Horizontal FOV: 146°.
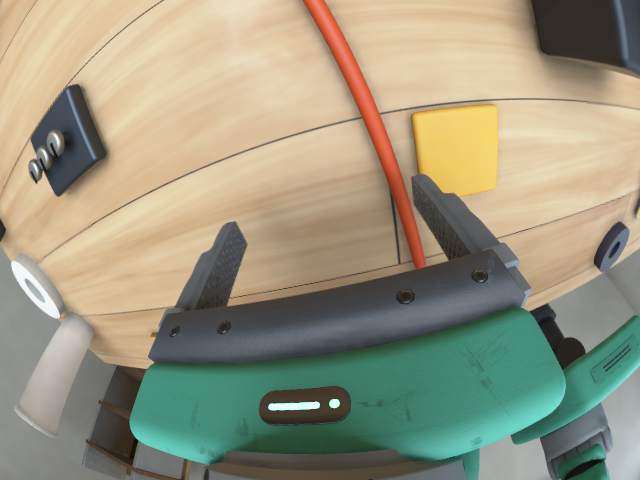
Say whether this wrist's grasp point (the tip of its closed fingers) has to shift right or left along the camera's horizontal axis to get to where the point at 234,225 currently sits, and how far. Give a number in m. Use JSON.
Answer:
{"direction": "left", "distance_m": 0.056}

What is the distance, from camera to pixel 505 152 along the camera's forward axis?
164 mm

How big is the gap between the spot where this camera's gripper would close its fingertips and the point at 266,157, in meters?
0.062

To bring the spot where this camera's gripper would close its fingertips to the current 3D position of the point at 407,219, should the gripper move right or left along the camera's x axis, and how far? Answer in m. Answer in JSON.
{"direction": "right", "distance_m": 0.067}

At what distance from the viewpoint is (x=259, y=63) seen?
0.435 feet

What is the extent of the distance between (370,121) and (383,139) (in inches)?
0.59

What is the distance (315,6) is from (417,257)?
0.210m

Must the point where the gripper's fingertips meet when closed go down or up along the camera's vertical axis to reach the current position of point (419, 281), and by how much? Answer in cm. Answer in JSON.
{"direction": "down", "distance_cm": 2.8}

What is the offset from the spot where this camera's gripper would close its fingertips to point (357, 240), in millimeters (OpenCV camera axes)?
(30, 18, 65)

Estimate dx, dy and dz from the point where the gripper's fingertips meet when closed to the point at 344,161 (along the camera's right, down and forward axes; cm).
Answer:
(1.6, -3.9, 2.3)

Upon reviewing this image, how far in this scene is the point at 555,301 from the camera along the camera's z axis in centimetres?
141.5

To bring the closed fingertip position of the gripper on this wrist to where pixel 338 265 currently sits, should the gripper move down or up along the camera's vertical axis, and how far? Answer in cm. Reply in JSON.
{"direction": "down", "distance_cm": 4.1}

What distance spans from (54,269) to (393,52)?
0.530 meters

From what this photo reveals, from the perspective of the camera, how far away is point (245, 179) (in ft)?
0.597

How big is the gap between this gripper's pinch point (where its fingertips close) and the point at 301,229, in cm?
6.1

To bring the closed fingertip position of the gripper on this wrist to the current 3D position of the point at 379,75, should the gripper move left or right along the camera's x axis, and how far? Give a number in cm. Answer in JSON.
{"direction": "right", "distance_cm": 3.7}

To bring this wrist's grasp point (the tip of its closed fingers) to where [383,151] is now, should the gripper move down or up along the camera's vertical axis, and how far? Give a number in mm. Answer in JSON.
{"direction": "up", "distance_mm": 42}

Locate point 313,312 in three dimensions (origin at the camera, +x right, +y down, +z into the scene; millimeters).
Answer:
(-2, 19, 62)

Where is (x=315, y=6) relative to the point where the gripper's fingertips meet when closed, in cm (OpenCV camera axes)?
(-0.5, -12.0, -4.9)

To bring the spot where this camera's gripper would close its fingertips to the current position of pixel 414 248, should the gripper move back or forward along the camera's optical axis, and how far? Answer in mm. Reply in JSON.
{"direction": "forward", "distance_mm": 56}
